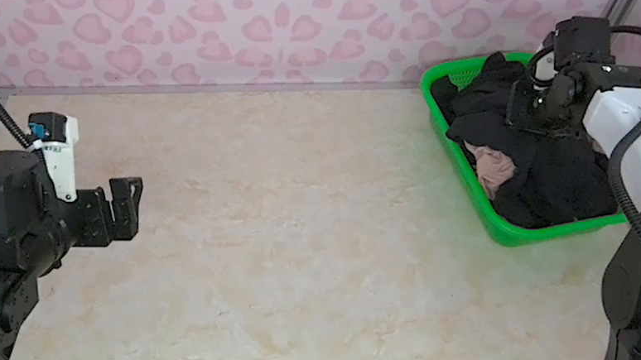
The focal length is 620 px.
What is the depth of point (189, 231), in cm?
103.2
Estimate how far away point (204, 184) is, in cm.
108.8
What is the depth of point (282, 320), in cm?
92.8
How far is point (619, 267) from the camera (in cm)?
57.3
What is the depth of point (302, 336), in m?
0.913
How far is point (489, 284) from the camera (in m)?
0.965
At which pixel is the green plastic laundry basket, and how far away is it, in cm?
(460, 73), 114.3 cm
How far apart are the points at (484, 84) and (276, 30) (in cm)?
38.6
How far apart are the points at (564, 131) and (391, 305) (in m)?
0.355
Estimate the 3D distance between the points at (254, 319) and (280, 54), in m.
0.521
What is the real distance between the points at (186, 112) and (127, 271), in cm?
35.1
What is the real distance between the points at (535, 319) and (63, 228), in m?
0.710
